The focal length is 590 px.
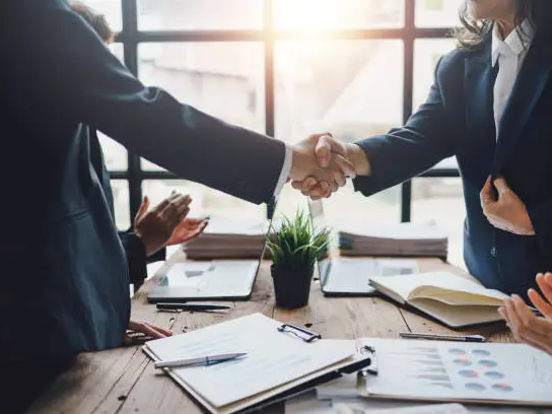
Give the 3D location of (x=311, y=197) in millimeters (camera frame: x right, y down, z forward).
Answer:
(105, -29, 1776)

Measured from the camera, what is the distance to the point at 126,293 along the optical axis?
1151mm

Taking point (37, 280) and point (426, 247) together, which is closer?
point (37, 280)

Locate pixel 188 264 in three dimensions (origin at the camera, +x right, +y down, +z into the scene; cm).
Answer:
(-27, 18, 185)

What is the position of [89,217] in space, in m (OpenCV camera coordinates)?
(-0.34, 0.02, 1.08)

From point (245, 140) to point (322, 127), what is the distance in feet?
4.30

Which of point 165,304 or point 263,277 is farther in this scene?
point 263,277

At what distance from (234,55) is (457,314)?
5.08 ft

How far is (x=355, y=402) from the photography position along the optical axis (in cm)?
87

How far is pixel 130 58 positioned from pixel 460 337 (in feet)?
5.90

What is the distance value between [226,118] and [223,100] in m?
0.07

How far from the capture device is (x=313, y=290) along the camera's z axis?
1.55m

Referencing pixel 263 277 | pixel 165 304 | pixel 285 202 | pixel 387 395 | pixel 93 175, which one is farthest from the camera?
pixel 285 202

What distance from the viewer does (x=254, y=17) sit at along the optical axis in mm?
2411

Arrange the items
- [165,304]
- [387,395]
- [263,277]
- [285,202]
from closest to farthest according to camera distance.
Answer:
1. [387,395]
2. [165,304]
3. [263,277]
4. [285,202]

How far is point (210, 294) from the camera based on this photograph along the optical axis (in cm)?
149

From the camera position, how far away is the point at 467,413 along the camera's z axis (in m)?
0.81

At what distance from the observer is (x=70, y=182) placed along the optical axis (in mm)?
1041

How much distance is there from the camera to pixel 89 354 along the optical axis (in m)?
1.08

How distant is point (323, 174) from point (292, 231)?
377mm

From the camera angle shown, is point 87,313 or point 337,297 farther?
point 337,297

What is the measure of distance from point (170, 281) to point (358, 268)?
1.82 ft

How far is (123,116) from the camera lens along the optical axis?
1.08m
